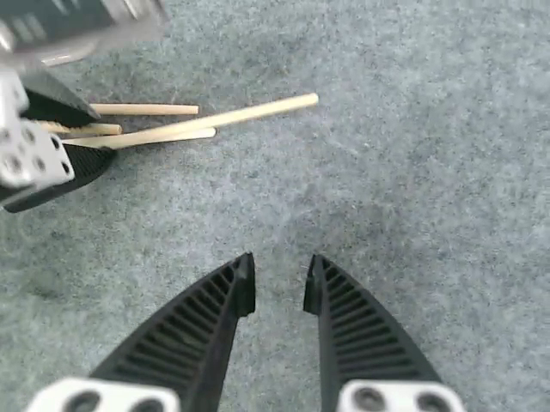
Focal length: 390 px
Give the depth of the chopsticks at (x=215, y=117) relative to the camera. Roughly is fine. 8 inches.
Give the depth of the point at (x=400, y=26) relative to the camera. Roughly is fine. 9 inches.
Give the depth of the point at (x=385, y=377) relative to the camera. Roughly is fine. 3 inches.
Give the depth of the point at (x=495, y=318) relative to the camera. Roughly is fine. 7 inches.
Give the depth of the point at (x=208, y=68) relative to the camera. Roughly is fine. 9 inches.
